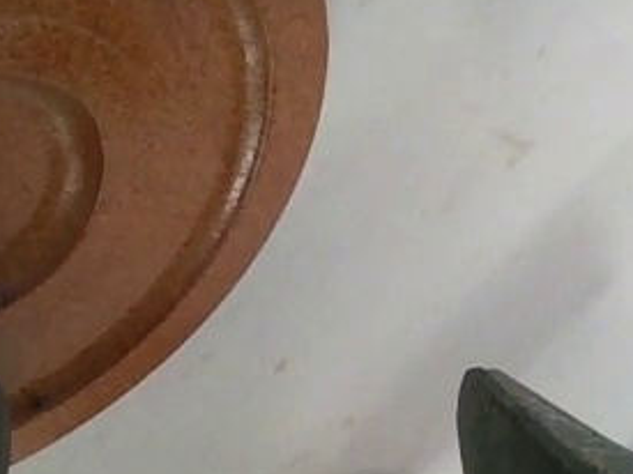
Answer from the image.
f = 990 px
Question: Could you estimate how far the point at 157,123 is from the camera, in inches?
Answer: About 5 in.

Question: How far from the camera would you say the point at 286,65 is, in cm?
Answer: It's roughly 14 cm from the lens.

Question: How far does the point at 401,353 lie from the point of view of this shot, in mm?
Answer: The camera is 260 mm from the point at 401,353.

